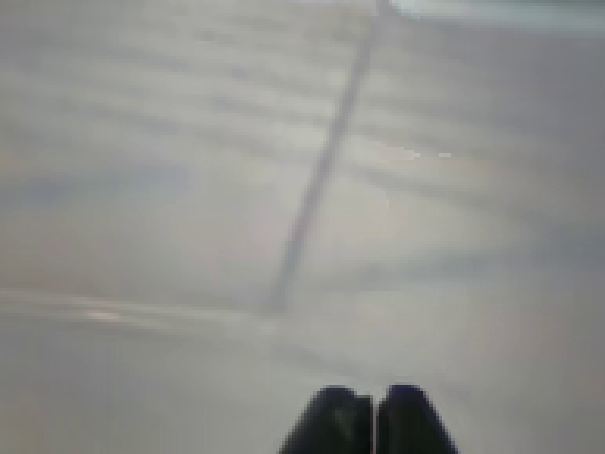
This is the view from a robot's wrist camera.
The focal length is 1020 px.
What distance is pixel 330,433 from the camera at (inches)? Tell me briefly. In this image, the depth of pixel 330,433 is roughly 3.4in.
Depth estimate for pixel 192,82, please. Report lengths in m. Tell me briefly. Along the camera's viewing axis, pixel 192,82 is 0.233m out.
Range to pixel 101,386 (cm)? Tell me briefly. The range from the camera to pixel 101,386 is 30.2cm.
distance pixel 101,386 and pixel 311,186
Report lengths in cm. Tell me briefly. Straight-line distance, pixel 101,386 to pixel 311,186: 9.8cm.
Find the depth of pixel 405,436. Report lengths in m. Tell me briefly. From the viewpoint of this photo, pixel 405,436 is 0.086m away.
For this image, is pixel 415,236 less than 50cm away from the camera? yes
